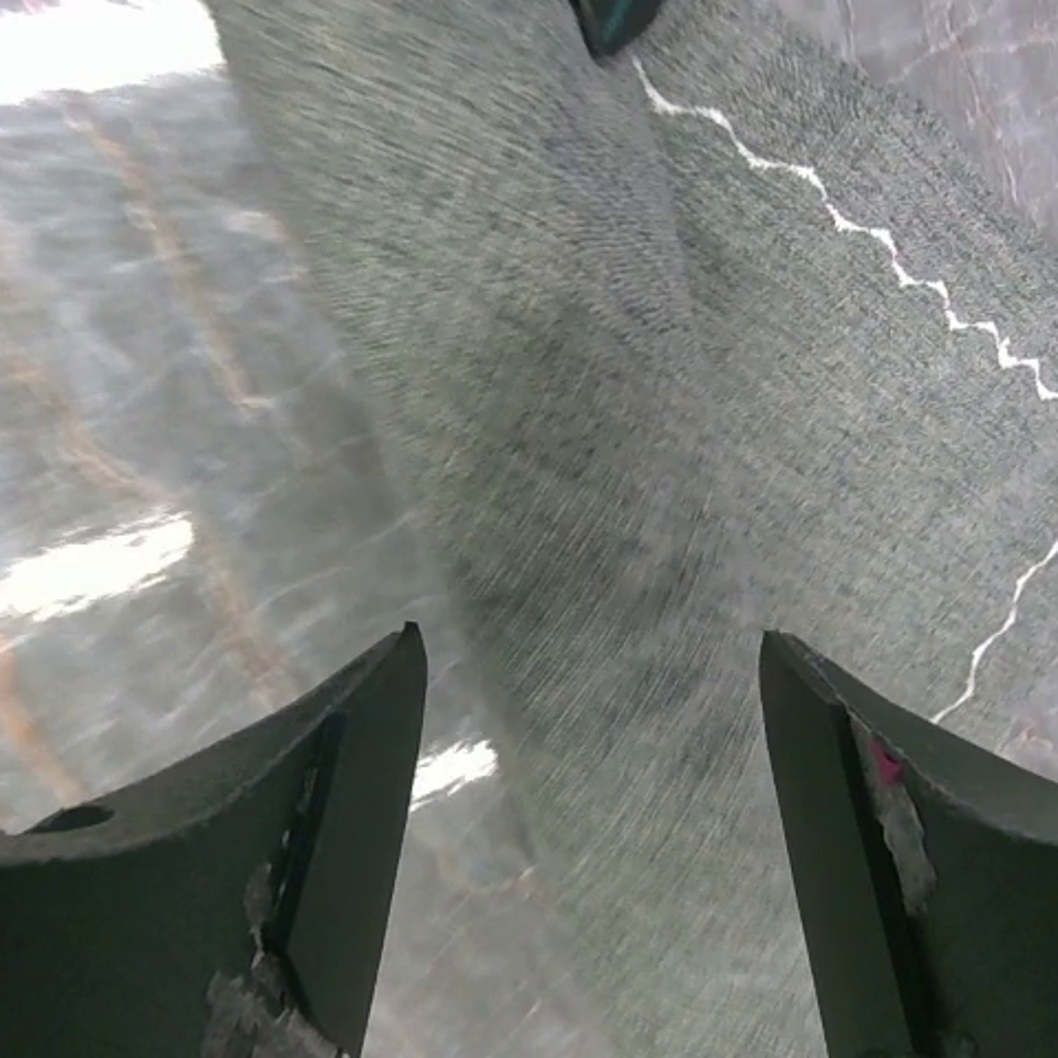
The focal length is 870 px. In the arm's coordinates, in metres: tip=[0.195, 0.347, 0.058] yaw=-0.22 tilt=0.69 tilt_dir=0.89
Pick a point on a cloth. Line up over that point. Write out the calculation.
Cloth: at (686, 413)
Spot straight below the gripper: (526, 580)
Error right in the image ≈ 0.037 m
Error up in the image ≈ 0.034 m
Image right, in the arm's axes = (cos(yaw), sin(yaw)) = (cos(-0.22), sin(-0.22)) = (0.976, -0.218)
Image up, in the arm's axes = (-sin(yaw), cos(yaw)) = (0.218, 0.976)
Move = error right · image right + error up · image up = 0.037 · (0.976, -0.218) + 0.034 · (0.218, 0.976) = (0.044, 0.025) m
Goal = tip + move = (0.195, 0.347) + (0.044, 0.025) = (0.239, 0.372) m
Distance to move = √(0.044² + 0.025²) = 0.051 m
Already lined up (within 0.02 m)? 0.051 ≥ 0.02, so no
